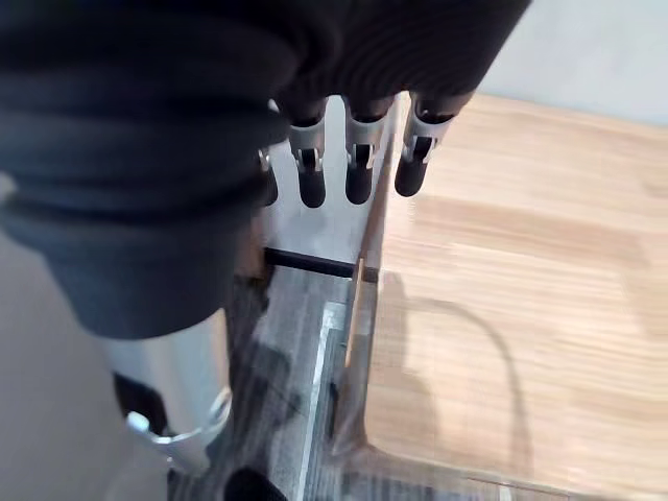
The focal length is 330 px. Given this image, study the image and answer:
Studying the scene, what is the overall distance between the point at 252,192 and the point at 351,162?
4.58 inches

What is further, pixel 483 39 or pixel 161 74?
pixel 483 39

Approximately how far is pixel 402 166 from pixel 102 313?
141mm

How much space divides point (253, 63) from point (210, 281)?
0.129ft

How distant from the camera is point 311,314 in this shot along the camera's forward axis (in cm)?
89.2

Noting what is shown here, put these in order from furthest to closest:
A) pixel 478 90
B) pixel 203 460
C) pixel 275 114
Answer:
pixel 478 90, pixel 203 460, pixel 275 114

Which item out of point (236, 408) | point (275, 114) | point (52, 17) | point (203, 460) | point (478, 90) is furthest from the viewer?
point (236, 408)

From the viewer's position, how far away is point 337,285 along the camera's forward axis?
3.069 feet

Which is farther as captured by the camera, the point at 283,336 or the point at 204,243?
the point at 283,336

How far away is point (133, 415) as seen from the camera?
0.079 m

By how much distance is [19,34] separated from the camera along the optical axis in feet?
0.126

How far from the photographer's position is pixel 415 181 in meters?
0.168

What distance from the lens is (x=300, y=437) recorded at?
750 mm

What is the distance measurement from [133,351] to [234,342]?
2.694ft

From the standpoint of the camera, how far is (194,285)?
6.4 cm

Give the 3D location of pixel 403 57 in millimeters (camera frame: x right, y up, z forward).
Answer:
(18, 45, 71)

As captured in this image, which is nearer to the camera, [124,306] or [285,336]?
[124,306]

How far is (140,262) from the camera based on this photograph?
0.187 ft

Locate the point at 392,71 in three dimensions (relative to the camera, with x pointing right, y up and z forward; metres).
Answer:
(0.017, 0.044, 0.075)

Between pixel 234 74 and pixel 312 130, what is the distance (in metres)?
0.096

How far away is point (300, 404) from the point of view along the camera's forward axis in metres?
0.783

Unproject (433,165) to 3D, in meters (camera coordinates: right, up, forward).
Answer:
(0.145, 0.128, 0.417)

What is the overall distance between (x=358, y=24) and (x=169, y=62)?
3.7 centimetres
